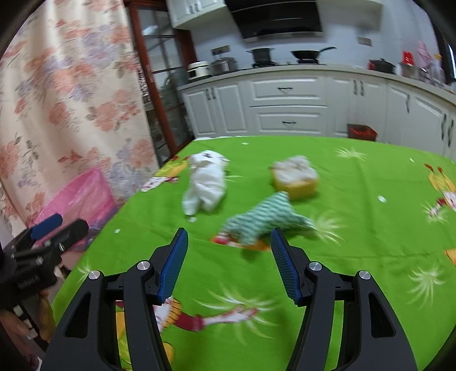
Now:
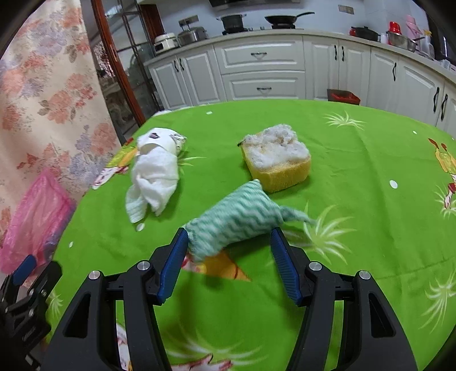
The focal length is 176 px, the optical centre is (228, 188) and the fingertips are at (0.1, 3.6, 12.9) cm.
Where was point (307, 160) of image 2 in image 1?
[315, 180]
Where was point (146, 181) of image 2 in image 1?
[203, 186]
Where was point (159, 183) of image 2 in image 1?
[213, 188]
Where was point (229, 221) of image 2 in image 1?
[263, 217]
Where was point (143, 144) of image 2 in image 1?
[200, 160]
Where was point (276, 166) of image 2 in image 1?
[294, 182]
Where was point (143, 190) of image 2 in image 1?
[201, 191]
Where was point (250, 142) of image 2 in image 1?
[277, 166]
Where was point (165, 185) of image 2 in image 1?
[217, 190]
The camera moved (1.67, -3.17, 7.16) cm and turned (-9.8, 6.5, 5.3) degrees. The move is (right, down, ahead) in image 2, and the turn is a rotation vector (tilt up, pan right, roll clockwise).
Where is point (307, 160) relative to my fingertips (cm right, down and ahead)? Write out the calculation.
Match in image 1: (315, 180)
Lens distortion: small
Without the rotation = (315, 180) rotated by (9.8, -6.5, -5.3) degrees = (291, 143)
Shift in y = 143 - 160 = -17 px
Pixels from centre = 143 - 188 = -45 px
Depth = (focal length · move down - pixels from centre · move ahead) / shift = (176 · (-3.17) - (-45) · 7.16) / (-17) = (-557.92 - (-322.2)) / (-17) = -235.72 / (-17) = 13.9 cm
Right of the camera ≈ 6.7 cm
Down from the camera ≈ -2.4 cm
From the fingertips = (right, down, depth) - fingertips = (6.7, -2.4, 13.9) - (0.1, 3.6, 12.9) = (6.6, -6.0, 1.0) cm
Between the fingers? no
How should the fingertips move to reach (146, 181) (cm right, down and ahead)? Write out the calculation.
Match in image 1: (203, 186)
Lens distortion: too large to triangulate
Estimated depth ≈ 15.6 cm
Right of the camera ≈ -7.9 cm
Down from the camera ≈ -0.6 cm
From the fingertips = (right, down, depth) - fingertips = (-7.9, -0.6, 15.6) - (0.1, 3.6, 12.9) = (-8.0, -4.2, 2.7) cm
Between the fingers? no
